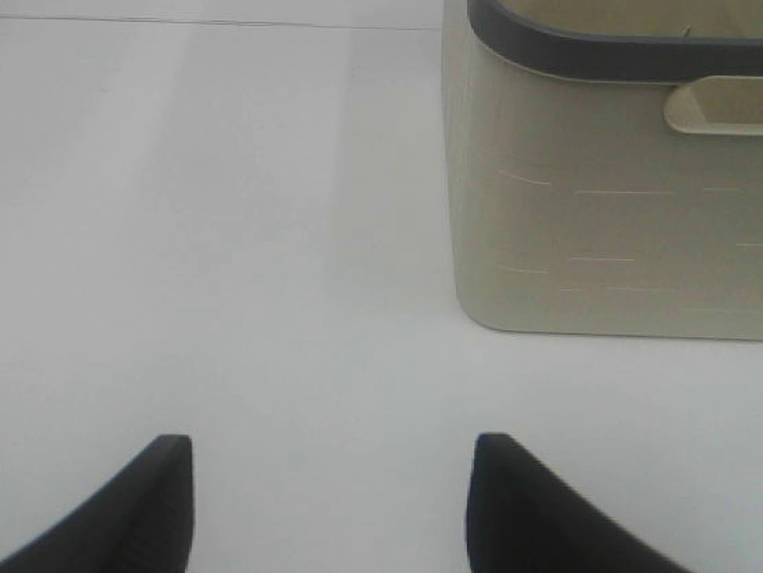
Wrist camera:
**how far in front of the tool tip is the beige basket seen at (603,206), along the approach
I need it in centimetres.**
22.8

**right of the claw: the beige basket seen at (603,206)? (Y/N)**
Y

